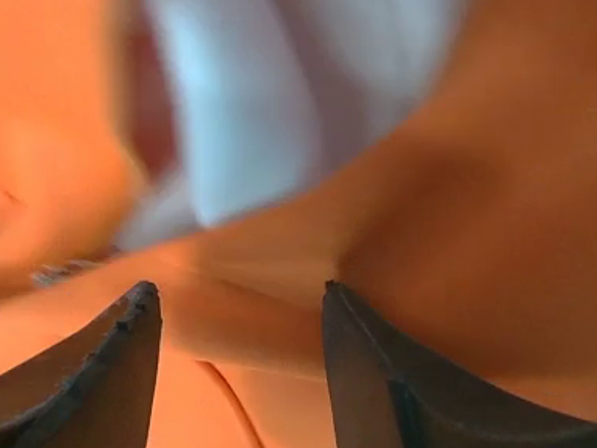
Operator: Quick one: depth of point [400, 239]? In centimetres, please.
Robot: ~13.9 centimetres
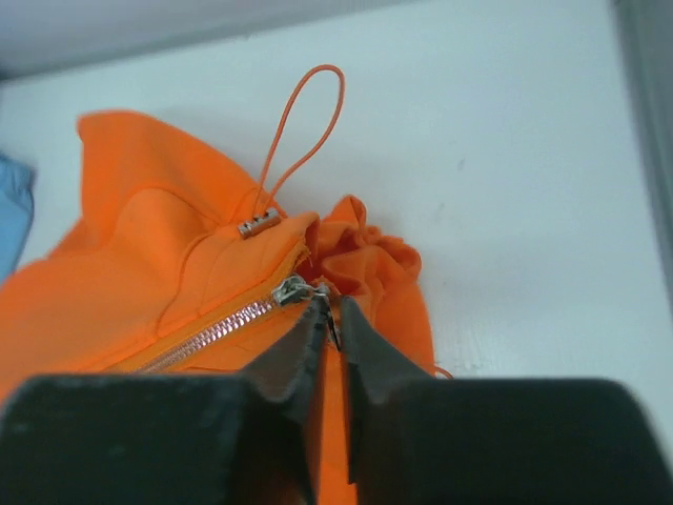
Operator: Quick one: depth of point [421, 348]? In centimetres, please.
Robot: ~36.9 centimetres
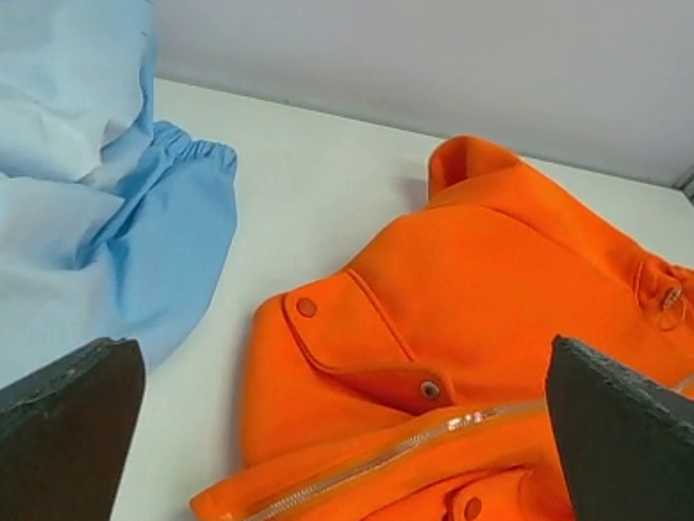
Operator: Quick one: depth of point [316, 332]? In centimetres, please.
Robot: ~50.5 centimetres
